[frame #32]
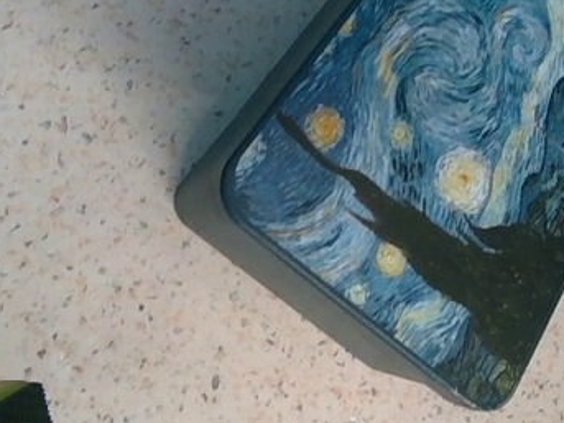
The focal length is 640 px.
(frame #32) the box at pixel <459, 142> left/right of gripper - right
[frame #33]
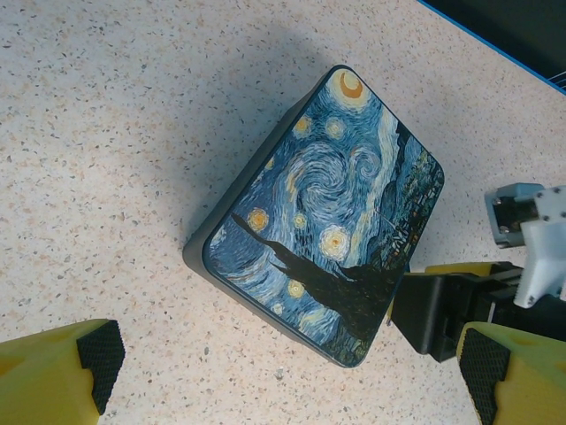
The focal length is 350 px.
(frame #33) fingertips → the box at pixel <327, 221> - 13 centimeters
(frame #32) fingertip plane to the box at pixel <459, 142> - 14 centimeters
